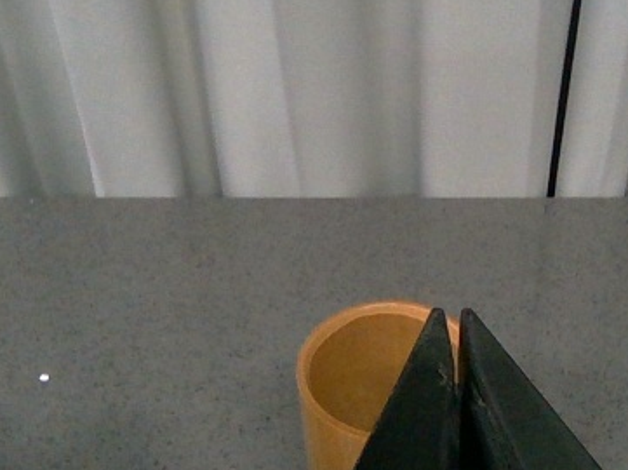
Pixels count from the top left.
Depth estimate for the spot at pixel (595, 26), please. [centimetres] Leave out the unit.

55.1

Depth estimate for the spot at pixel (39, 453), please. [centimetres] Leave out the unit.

45.0

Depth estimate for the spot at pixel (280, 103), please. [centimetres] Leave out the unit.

61.4

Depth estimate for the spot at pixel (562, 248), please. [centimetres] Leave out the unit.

58.2

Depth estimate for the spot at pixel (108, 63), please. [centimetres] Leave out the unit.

61.0

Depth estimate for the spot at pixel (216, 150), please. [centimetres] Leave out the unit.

69.6

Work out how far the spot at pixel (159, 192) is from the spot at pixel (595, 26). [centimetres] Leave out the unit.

43.7

